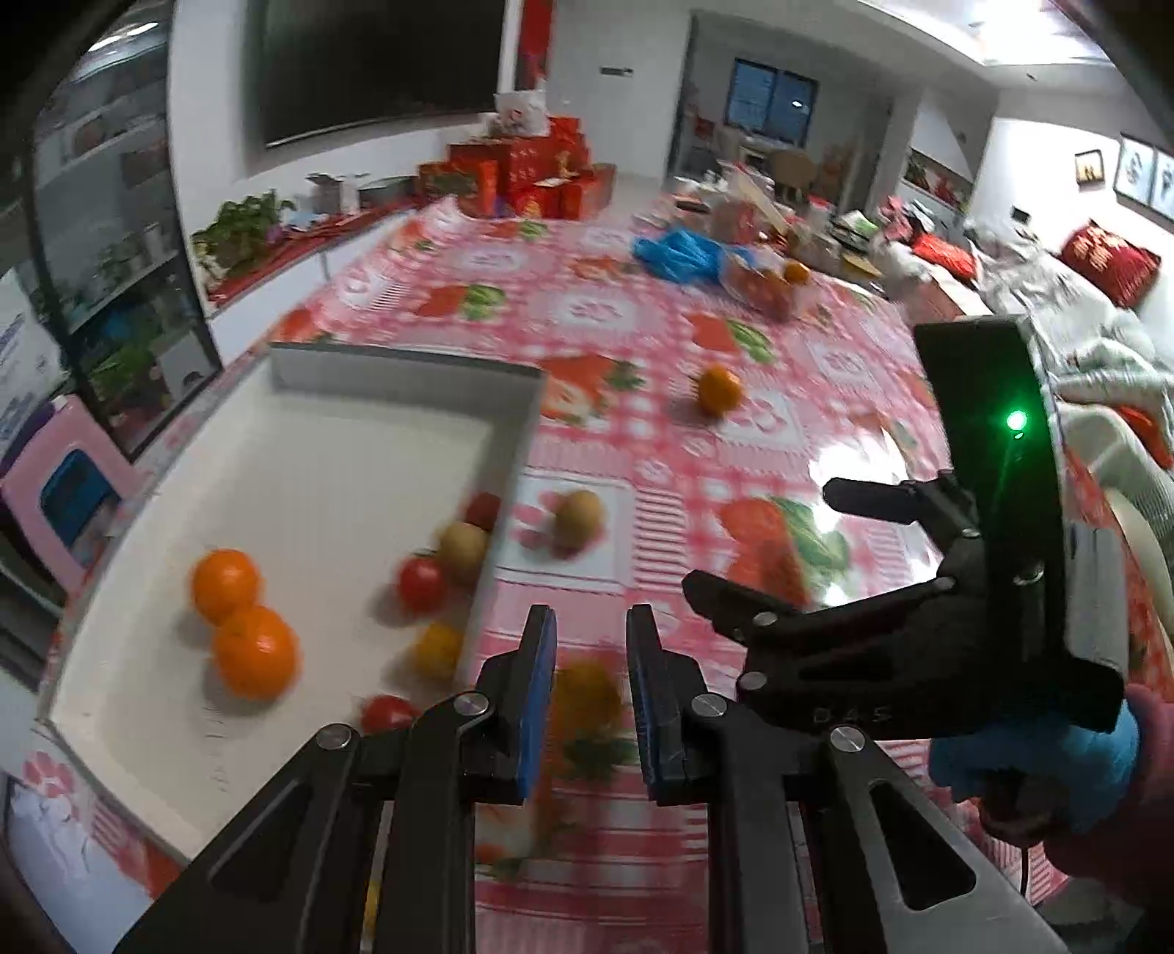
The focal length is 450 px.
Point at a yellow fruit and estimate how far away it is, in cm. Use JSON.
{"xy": [437, 649], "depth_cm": 15.7}
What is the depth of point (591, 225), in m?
0.589
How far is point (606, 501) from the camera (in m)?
0.243
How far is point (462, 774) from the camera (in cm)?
6.3
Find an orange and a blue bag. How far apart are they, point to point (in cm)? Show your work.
Orange: pixel (717, 390), depth ≈ 28.7 cm
Blue bag: pixel (678, 253), depth ≈ 46.4 cm
Difference across the image ≈ 21.6 cm
Depth difference = 46.4 - 28.7 = 17.7 cm
Total distance = √(difference across the image² + depth difference²) = √(21.6² + 17.7²) = 27.9 cm
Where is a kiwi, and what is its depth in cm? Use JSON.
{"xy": [464, 551], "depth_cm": 18.4}
